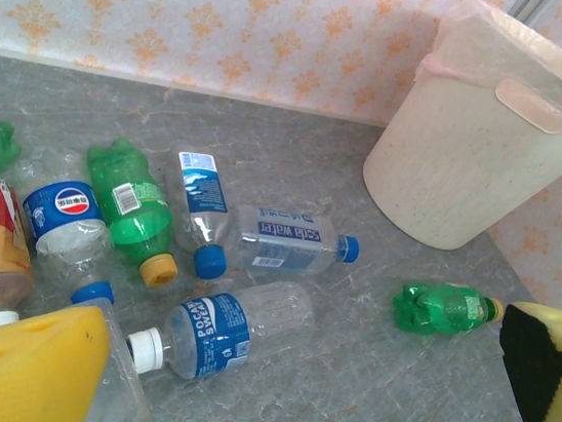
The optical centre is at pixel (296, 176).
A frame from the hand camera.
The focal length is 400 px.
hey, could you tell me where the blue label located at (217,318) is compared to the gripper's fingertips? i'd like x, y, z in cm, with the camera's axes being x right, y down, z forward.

(-6.5, 8.0, 23.2)

